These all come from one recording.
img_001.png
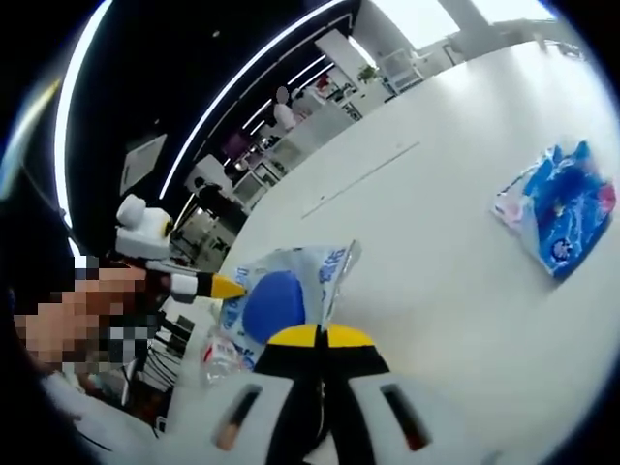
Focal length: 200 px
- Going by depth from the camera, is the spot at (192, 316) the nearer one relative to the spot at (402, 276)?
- no
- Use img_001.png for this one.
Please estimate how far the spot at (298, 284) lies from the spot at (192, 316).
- 1.994 metres
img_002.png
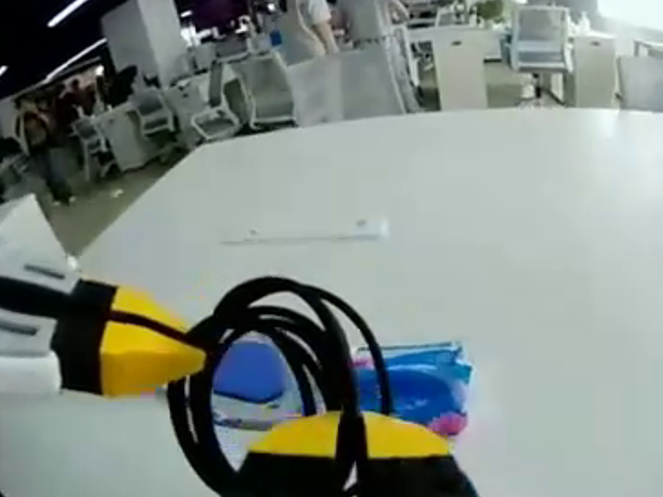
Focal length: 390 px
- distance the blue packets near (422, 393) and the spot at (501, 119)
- Estimated: 0.804 metres.
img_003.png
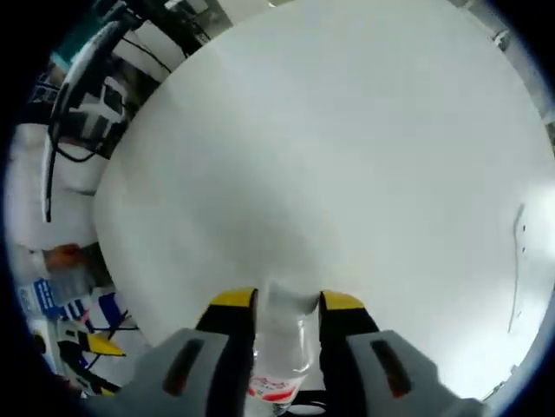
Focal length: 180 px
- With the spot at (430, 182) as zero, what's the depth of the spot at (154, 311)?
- Close to 0.059 metres.
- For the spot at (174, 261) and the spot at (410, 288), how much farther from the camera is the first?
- 0.041 metres farther.
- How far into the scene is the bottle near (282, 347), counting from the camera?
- 0.142 metres, roughly.
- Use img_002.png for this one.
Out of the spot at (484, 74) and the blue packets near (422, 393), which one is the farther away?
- The spot at (484, 74) is further away.
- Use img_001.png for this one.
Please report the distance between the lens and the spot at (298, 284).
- Roughly 0.161 metres from the viewpoint.
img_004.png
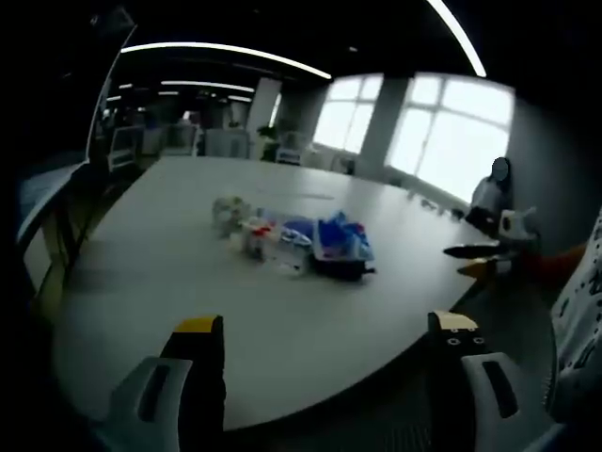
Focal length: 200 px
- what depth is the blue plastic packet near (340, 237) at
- Depth: 0.351 metres.
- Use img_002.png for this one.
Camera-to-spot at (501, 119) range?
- Close to 0.885 metres.
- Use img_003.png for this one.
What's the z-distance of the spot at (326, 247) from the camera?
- 0.134 metres from the camera.
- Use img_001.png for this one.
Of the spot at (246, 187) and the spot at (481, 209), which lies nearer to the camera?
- The spot at (481, 209) is closer to the camera.
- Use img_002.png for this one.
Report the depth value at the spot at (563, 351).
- Roughly 0.340 metres from the viewpoint.
